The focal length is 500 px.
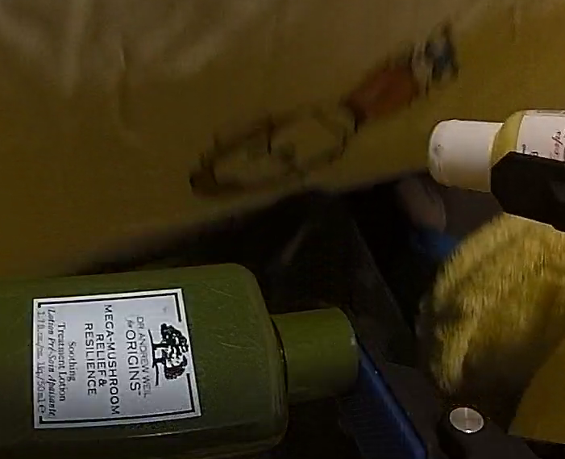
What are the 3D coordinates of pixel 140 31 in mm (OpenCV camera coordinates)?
(-33, -48, 110)

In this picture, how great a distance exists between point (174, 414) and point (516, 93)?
0.870 feet

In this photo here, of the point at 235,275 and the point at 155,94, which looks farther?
the point at 155,94

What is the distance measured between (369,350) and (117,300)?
54 mm

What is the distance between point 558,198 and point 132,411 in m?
0.12

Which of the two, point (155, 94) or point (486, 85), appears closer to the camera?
point (155, 94)

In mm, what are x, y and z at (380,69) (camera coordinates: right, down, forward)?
(39, -58, 177)

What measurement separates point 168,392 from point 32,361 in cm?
2.5

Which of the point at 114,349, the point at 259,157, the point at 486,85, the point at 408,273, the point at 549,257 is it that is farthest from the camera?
the point at 408,273

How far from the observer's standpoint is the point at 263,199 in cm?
27.1

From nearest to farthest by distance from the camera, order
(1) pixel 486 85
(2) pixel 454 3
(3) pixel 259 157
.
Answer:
(2) pixel 454 3, (3) pixel 259 157, (1) pixel 486 85

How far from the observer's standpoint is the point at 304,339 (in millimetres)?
101

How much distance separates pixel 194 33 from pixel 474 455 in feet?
0.37

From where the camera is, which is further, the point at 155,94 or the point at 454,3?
the point at 454,3

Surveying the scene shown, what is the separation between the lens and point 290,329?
0.334 ft

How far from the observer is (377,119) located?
221mm

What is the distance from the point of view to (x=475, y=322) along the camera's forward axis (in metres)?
0.37

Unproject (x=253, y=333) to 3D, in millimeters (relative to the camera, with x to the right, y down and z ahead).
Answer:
(-5, 20, 94)

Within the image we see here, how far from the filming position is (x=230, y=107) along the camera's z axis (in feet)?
0.52

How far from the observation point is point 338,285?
0.32 metres

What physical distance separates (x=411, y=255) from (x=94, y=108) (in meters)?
0.42

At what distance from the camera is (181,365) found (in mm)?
87

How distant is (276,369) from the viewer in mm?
92
